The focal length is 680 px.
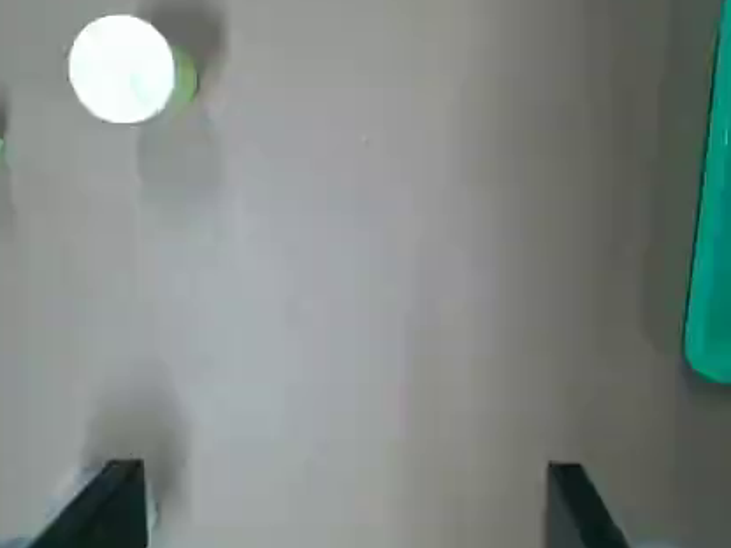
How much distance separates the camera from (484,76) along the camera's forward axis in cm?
53.1

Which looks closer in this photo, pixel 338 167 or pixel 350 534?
pixel 338 167

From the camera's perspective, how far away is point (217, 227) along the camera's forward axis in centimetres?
57.0

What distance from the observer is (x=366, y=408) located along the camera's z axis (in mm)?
594

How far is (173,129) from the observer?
21.89 inches

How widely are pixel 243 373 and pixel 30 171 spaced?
0.245 metres

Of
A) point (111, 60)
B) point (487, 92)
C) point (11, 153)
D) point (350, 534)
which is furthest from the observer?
point (350, 534)

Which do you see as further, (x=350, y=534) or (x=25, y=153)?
(x=350, y=534)

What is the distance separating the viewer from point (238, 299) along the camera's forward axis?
581 mm

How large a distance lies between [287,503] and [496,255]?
0.945 feet

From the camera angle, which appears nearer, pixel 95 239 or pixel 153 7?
pixel 153 7

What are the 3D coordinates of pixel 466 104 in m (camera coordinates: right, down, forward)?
(0.081, -0.135, 0.537)

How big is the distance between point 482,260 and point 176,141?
0.269 meters

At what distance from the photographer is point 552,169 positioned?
54.3cm

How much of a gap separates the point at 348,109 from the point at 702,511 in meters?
0.464

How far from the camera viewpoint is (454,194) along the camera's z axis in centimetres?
55.2

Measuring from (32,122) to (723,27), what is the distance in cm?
54.9

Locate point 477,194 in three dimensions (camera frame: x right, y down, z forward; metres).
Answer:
(0.091, -0.065, 0.551)

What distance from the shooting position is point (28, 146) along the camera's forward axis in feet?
1.857

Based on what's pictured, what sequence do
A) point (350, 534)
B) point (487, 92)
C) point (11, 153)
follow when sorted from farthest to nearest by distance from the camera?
point (350, 534), point (11, 153), point (487, 92)

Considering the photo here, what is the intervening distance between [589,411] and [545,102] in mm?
264

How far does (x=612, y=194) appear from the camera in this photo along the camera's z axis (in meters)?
0.544

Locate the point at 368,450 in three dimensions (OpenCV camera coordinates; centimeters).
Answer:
(0.3, 15.4, 60.2)
